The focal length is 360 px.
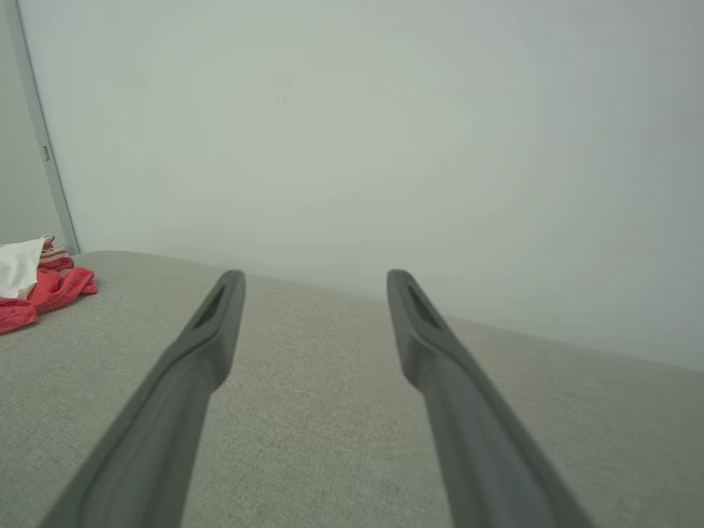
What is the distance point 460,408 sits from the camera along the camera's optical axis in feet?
0.23

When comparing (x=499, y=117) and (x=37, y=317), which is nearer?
(x=37, y=317)

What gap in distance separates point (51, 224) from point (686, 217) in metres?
1.32

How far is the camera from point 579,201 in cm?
52.2

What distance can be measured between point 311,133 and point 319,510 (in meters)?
0.55

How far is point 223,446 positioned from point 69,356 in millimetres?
202

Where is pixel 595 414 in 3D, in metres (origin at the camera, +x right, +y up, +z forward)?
(0.196, -0.122, 0.304)

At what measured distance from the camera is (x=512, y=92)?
50.0 centimetres

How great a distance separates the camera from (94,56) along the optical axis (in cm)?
71.1

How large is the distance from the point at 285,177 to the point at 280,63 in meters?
0.19

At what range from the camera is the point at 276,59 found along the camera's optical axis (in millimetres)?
588

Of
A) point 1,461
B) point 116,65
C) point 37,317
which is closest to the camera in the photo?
point 1,461

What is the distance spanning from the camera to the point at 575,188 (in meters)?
0.52

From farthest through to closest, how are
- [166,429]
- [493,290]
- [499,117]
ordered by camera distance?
[493,290] > [499,117] > [166,429]

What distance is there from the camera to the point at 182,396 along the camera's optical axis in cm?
6.7

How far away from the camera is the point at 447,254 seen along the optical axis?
24.05 inches

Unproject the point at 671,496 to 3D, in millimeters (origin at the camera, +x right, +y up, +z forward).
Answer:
(206, -150, 239)

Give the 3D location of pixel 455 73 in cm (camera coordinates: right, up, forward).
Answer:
(14.5, 26.9, 51.4)

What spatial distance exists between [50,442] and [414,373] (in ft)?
0.99

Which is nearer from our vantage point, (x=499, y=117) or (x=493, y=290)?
(x=499, y=117)

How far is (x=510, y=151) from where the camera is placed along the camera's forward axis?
0.53m

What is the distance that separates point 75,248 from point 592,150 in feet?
4.00
